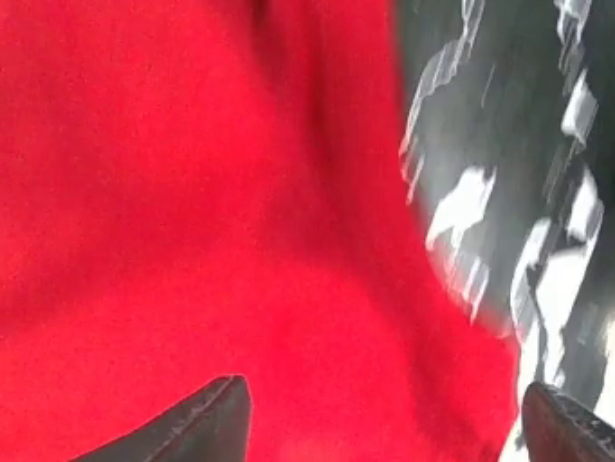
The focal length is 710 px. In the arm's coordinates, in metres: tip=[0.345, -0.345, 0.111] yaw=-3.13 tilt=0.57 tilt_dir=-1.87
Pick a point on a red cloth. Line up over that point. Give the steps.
Red cloth: at (109, 184)
Where the gripper would land: (339, 292)
Error right in the picture: about -0.067 m
Error up in the picture: about 0.036 m
Picture right, in the arm's axes = (cos(yaw), sin(yaw)) = (cos(-3.13), sin(-3.13)) = (-1.000, -0.012)
Picture up, in the arm's axes = (-sin(yaw), cos(yaw)) = (0.012, -1.000)
Move = error right * picture right + error up * picture up = -0.067 * (-1.000, -0.012) + 0.036 * (0.012, -1.000) = (0.067, -0.035) m
Goal = tip + move = (0.345, -0.345) + (0.067, -0.035) = (0.412, -0.380) m
Length of the move = sqrt(0.067^2 + (-0.035)^2) = 0.076 m
Lined up before moving (within 0.02 m)? 0.076 >= 0.02, so no
